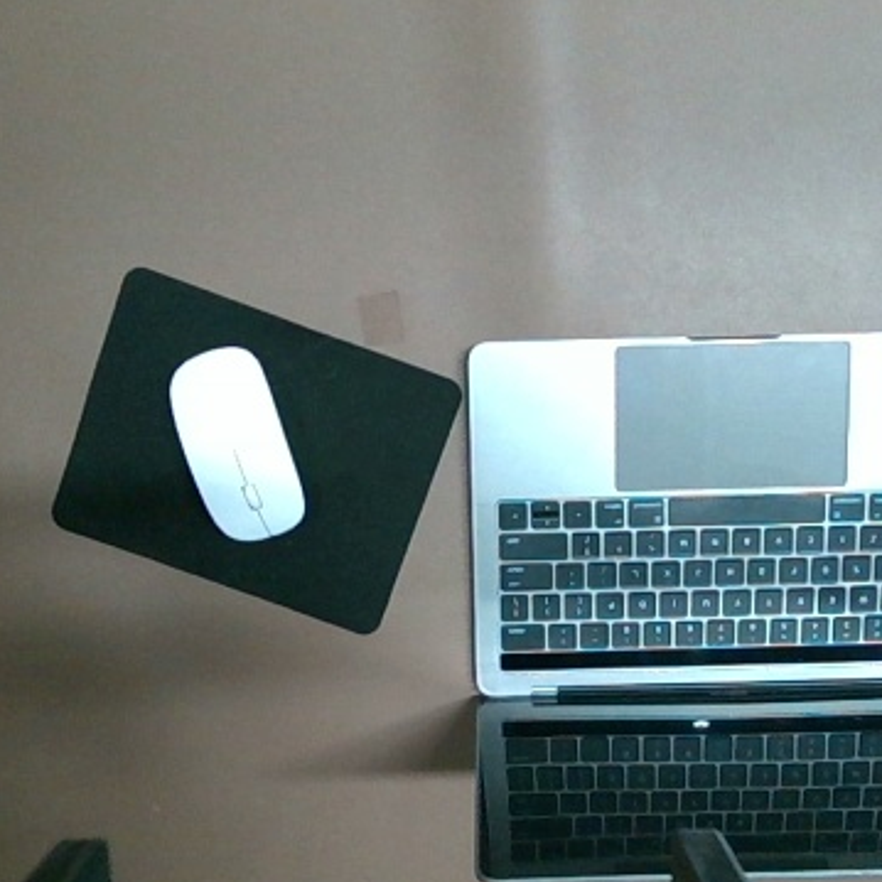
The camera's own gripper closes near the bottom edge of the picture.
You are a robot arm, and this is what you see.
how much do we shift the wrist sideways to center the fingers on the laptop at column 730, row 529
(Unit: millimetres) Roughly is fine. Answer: Right 169 mm
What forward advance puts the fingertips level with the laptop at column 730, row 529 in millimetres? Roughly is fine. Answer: 394 mm
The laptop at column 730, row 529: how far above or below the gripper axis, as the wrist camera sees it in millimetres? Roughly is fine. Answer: Up 9 mm
